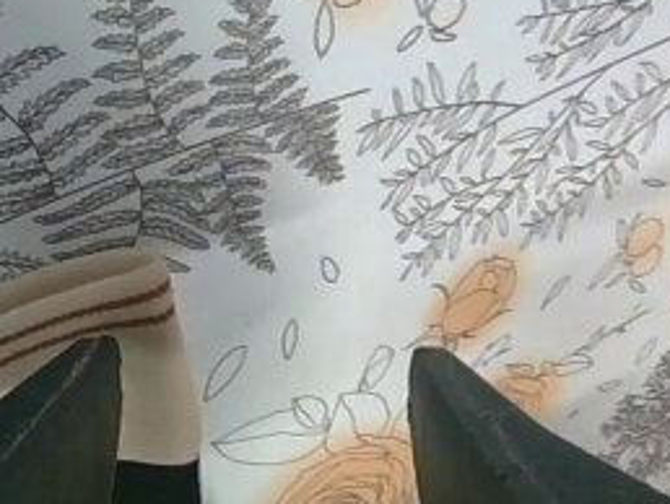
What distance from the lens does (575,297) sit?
0.22 meters

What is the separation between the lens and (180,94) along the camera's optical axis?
0.484 ft

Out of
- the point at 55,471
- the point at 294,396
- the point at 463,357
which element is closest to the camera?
the point at 55,471

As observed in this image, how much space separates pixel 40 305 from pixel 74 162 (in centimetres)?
2.3

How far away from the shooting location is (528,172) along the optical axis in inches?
7.69

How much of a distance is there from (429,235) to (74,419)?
91mm

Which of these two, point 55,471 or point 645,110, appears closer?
point 55,471

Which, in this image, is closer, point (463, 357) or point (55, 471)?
point (55, 471)

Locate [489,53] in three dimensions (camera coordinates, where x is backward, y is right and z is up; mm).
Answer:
(-175, 26, 34)

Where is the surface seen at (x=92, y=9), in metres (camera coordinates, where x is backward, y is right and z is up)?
(-0.134, -0.032, 0.032)

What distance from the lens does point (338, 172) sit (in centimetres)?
17.1

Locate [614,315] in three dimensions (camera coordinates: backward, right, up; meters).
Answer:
(-0.235, 0.063, -0.014)

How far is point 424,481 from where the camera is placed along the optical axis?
0.13 metres

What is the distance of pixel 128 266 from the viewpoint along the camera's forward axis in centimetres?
15.7

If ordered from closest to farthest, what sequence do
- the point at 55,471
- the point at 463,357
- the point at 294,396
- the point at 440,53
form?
the point at 55,471
the point at 440,53
the point at 294,396
the point at 463,357

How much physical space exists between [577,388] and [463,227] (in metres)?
0.07

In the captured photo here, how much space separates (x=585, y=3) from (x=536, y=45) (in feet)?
0.04

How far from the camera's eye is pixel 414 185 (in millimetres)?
182

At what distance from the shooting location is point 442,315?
0.20 metres

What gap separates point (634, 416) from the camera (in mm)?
264

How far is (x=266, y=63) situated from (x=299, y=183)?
0.077 ft
